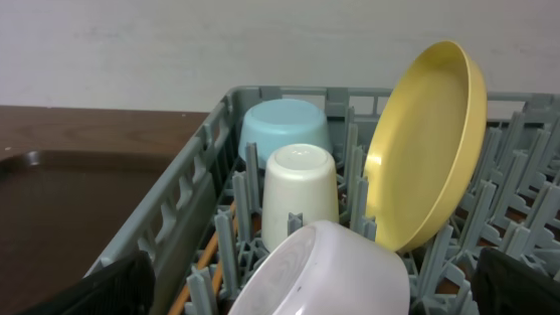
L/R offset from the jaws to the large dark brown serving tray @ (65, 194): left by 30.3 cm
gap fingertips the light-blue bowl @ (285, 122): 28.2 cm
fingers to the large dark brown serving tray forward along the gripper's axis: 27.4 cm
